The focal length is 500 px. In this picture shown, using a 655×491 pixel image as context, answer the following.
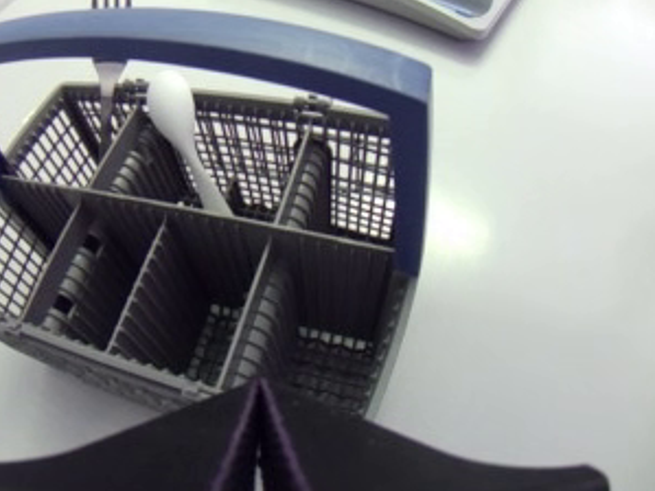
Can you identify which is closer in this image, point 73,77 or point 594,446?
point 594,446

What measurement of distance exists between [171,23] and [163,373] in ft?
0.442

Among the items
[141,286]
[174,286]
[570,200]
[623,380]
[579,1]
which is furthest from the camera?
[579,1]

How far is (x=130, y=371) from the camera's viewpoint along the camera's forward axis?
0.190 metres

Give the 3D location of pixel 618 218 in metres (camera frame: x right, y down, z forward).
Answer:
(0.235, -0.023, 0.349)

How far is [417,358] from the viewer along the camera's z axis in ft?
0.975

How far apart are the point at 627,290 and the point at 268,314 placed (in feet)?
0.884

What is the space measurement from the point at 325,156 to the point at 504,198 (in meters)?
0.174

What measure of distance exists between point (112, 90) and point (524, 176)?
300 mm

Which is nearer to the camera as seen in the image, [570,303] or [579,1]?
[570,303]

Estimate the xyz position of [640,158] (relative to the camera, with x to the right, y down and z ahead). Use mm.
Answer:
(286, -79, 381)

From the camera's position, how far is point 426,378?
0.955 feet

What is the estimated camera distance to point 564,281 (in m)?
0.322

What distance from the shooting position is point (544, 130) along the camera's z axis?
15.49 inches

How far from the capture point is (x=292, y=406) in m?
0.086

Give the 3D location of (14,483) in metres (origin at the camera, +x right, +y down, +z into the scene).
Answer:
(-0.027, 0.021, 0.034)

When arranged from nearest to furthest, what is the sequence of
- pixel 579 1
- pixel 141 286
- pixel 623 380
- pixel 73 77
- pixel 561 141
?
1. pixel 141 286
2. pixel 623 380
3. pixel 561 141
4. pixel 73 77
5. pixel 579 1

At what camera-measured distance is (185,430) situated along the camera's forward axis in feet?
0.230

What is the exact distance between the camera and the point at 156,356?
0.800 ft

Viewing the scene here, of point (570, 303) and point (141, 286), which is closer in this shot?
point (141, 286)

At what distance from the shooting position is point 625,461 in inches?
10.16

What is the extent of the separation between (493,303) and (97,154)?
27.1 centimetres

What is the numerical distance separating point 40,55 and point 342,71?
95mm
